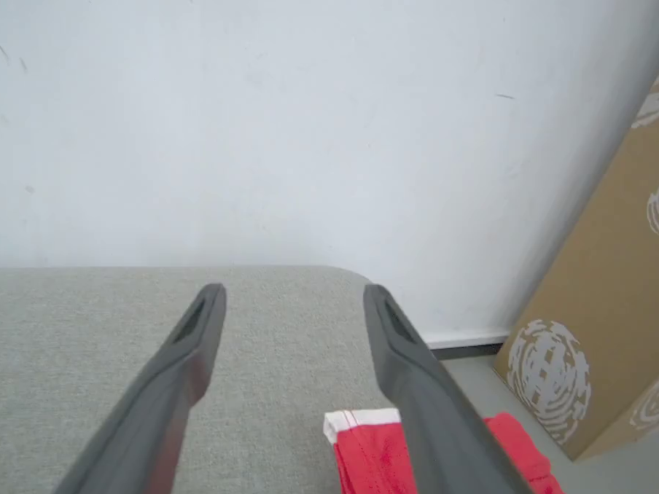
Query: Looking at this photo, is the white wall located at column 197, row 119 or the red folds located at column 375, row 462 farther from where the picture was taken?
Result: The white wall
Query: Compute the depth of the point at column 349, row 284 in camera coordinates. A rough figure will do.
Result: 468 millimeters
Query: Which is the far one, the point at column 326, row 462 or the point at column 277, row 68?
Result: The point at column 277, row 68
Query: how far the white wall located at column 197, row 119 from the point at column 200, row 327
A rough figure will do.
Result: 429 millimeters
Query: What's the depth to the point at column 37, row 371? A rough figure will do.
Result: 245 millimeters
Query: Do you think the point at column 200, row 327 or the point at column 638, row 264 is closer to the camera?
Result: The point at column 200, row 327
